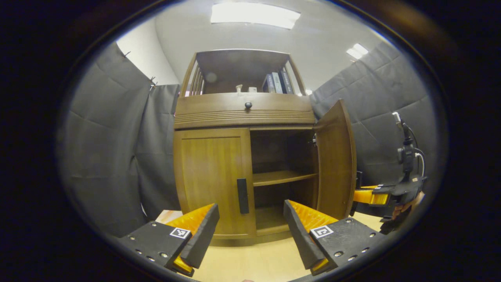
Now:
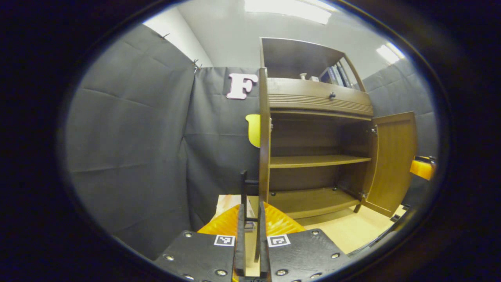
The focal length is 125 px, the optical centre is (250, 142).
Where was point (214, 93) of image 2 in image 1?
[162, 112]
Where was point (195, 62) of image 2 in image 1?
[151, 79]
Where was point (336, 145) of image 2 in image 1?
[282, 159]
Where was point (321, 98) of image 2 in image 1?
[236, 111]
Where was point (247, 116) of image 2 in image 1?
hidden
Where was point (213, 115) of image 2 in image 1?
[161, 133]
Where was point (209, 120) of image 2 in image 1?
[156, 139]
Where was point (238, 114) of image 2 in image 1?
hidden
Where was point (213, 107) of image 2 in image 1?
[161, 125]
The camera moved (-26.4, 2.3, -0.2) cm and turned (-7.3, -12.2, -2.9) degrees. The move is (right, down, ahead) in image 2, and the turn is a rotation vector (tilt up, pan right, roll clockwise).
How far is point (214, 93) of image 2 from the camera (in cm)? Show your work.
Match in image 1: (162, 112)
Lens distortion: too large to triangulate
Depth by eye ≈ 108.5 cm
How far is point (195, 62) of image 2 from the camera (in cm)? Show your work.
Match in image 1: (151, 79)
Lens distortion: too large to triangulate
Depth by eye ≈ 106.0 cm
